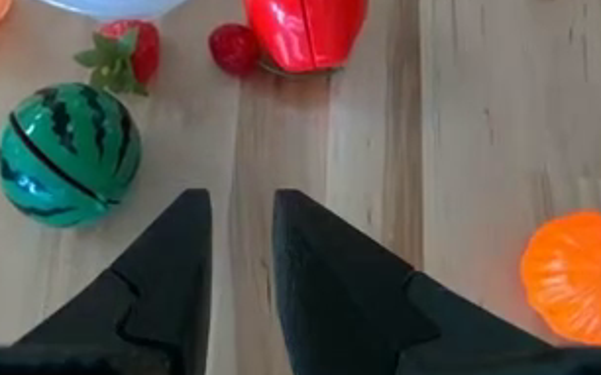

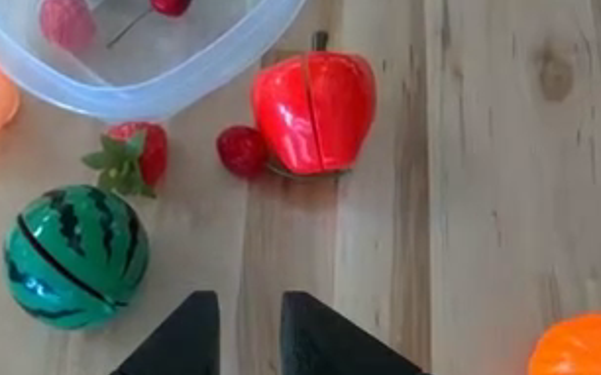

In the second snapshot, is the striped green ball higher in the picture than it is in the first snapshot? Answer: No
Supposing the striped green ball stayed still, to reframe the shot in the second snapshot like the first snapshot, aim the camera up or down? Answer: Down
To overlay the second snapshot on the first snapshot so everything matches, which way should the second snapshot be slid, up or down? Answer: Up
